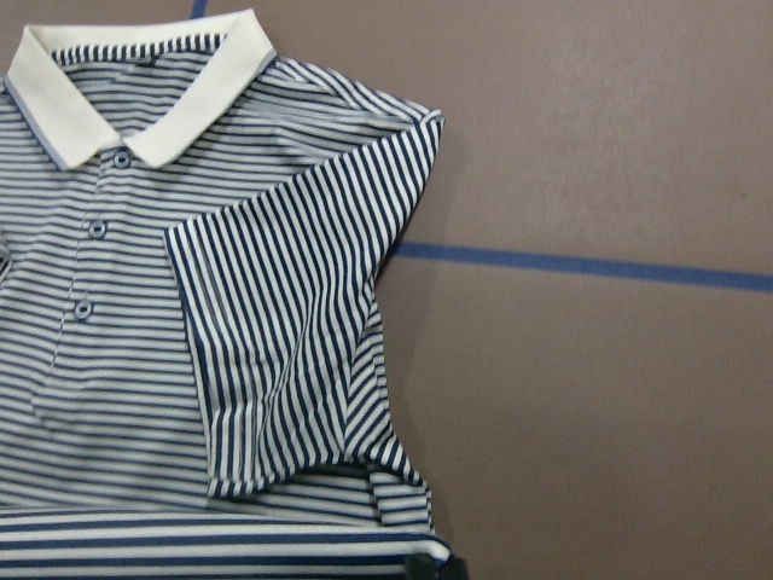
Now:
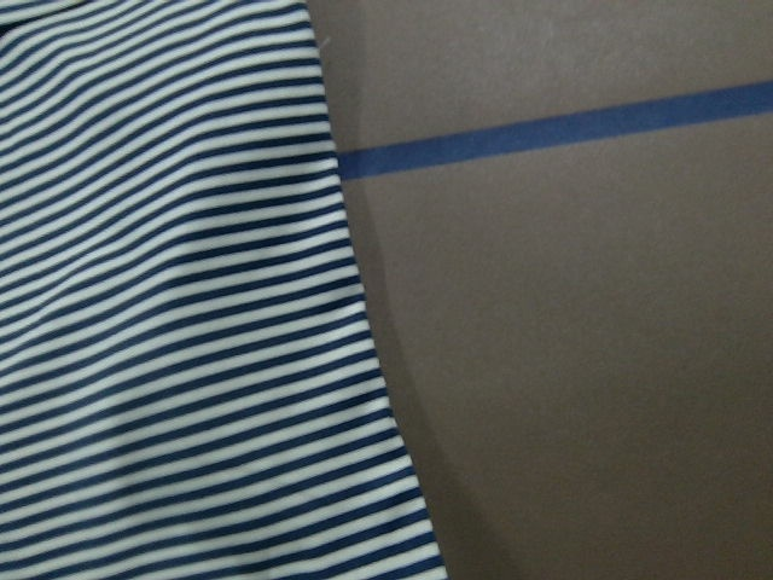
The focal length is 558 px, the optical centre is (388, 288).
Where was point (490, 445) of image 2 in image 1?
[503, 429]
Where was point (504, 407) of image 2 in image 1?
[515, 410]
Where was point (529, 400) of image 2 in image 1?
[530, 409]
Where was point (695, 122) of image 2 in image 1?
[652, 280]
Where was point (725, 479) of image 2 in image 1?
[630, 477]
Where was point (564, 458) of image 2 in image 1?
[543, 446]
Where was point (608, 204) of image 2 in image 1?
[596, 312]
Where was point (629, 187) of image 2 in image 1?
[609, 306]
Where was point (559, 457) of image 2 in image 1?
[541, 445]
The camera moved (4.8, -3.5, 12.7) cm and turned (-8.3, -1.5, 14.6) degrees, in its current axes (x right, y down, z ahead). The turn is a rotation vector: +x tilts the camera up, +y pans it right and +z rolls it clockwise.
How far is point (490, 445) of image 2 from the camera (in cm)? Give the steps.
Same point in image 1: (503, 429)
Lens distortion: small
Without the rotation = (503, 429) rotated by (8.3, 1.5, -14.6) degrees = (537, 312)
Shift in y = 312 - 445 = -133 px
Pixels from centre = 312 - 288 = 24 px
Depth = (focal length * move down - pixels from centre * move ahead) / shift = (558 * (-3.5) - 24 * 12.7) / (-133) = (-1953 - 304.8) / (-133) = -2257.8 / (-133) = 17.0 cm
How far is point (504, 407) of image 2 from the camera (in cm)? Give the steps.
Same point in image 1: (515, 410)
Lens distortion: small
Without the rotation = (515, 410) rotated by (8.3, 1.5, -14.6) degrees = (544, 292)
Shift in y = 292 - 407 = -115 px
Pixels from centre = 292 - 288 = 4 px
Depth = (focal length * move down - pixels from centre * move ahead) / shift = (558 * (-3.5) - 4 * 12.7) / (-115) = (-1953 - 50.8) / (-115) = -2003.8 / (-115) = 17.4 cm
